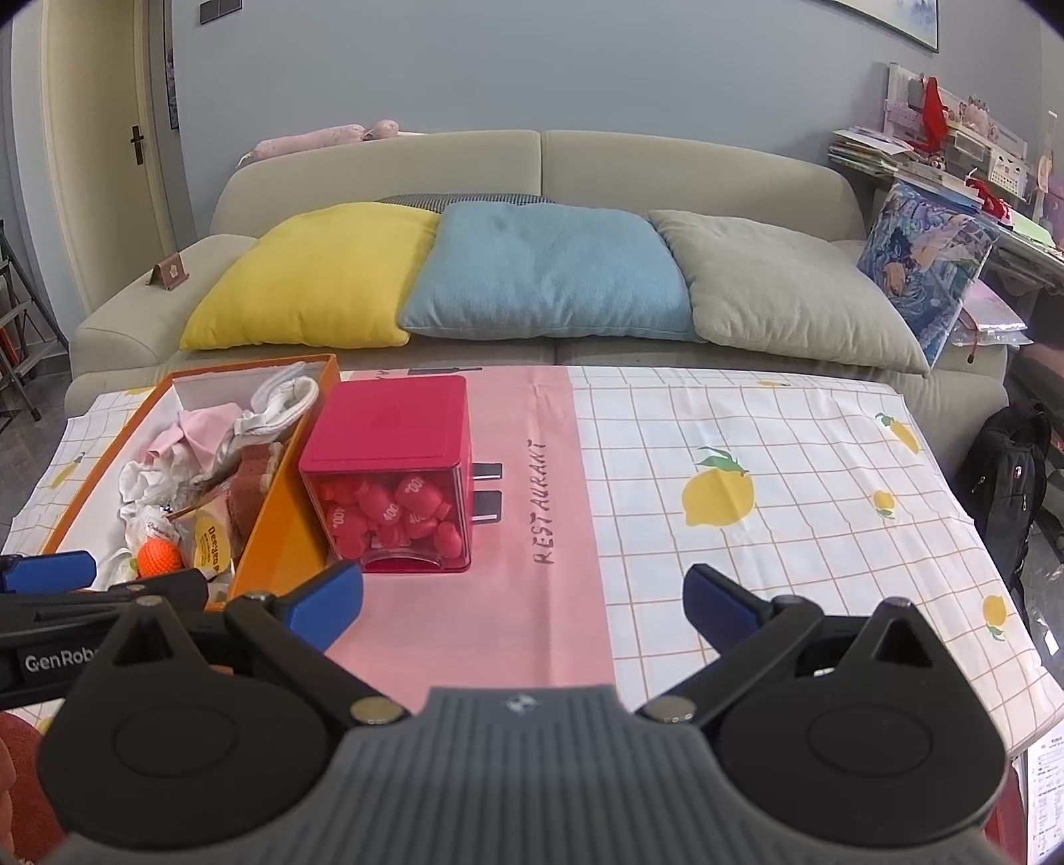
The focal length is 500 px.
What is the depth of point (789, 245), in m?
0.768
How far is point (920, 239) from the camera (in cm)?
67.5
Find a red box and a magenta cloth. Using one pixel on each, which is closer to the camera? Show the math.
Red box: at (386, 464), depth ≈ 33.1 cm
Magenta cloth: at (201, 428), depth ≈ 40.0 cm
Depths: 33.1 < 40.0
Answer: red box
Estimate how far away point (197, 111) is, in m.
1.100
